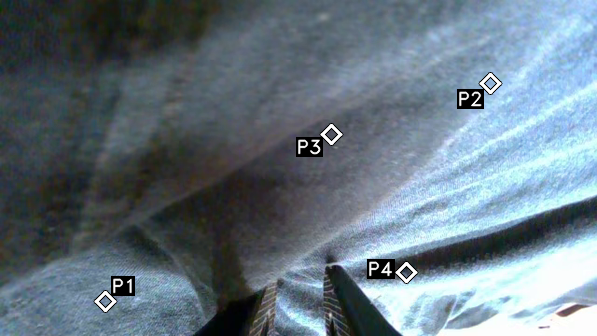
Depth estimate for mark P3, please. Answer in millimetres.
88
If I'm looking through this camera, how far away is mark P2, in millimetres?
88
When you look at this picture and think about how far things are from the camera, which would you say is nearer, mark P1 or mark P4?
mark P1
